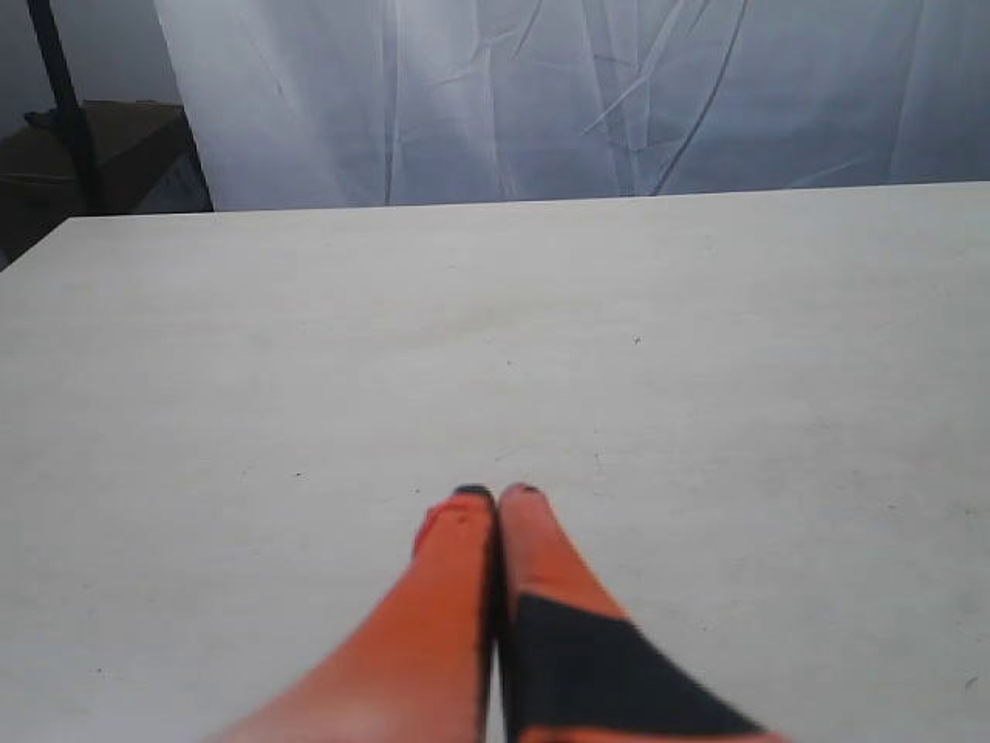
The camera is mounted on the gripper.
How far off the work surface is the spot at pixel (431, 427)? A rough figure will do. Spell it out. Zero millimetres.
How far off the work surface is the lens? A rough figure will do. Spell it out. Two hundred sixty-nine millimetres.
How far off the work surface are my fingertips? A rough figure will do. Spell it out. One hundred seventy-eight millimetres.
